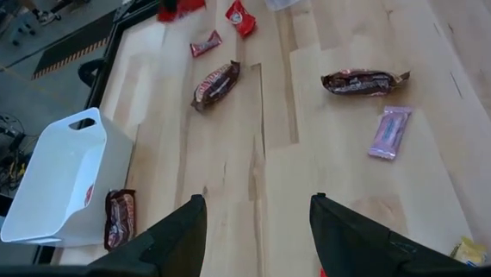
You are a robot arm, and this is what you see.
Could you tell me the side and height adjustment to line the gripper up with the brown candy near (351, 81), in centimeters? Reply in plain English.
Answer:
Shift 12 cm right and 3 cm up.
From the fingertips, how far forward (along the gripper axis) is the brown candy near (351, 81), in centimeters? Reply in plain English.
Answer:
The brown candy near (351, 81): 23 cm.
